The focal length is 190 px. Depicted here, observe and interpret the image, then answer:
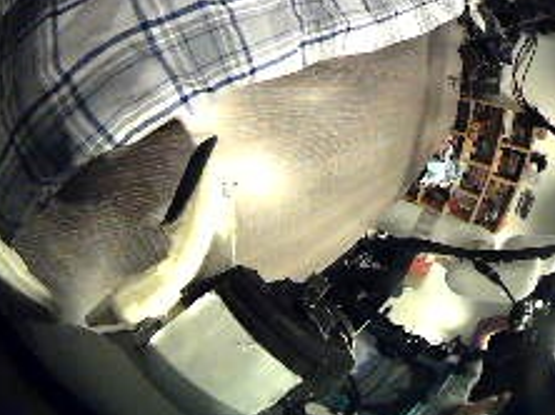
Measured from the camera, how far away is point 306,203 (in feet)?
0.515

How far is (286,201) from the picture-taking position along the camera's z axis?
0.464 feet

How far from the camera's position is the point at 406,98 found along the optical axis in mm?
181

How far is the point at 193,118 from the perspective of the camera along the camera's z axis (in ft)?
0.256

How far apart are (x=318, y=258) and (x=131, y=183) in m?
0.194

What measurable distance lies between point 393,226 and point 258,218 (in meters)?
0.405

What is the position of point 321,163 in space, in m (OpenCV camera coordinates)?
(0.034, -0.033, 0.143)

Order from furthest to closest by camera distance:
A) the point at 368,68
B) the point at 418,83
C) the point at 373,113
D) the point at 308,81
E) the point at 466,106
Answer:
the point at 466,106 → the point at 418,83 → the point at 373,113 → the point at 368,68 → the point at 308,81

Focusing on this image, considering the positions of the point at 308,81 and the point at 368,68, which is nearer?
the point at 308,81

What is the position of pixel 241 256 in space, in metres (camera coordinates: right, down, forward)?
(-0.027, 0.037, 0.145)

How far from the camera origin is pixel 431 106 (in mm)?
253

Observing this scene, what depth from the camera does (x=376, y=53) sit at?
11.5 centimetres

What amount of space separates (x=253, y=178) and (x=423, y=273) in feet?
11.332

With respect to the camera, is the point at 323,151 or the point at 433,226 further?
the point at 433,226

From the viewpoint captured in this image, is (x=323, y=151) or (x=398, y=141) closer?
(x=323, y=151)

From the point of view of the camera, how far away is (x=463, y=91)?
1139 millimetres

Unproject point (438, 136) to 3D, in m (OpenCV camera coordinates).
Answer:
(0.437, -0.157, 0.376)

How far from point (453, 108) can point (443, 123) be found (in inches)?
7.71

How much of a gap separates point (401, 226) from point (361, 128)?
13.82 inches

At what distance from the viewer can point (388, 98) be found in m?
0.156

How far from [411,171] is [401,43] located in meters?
0.241

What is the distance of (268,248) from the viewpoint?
0.159 m

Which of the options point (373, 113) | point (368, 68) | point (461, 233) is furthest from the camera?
point (461, 233)
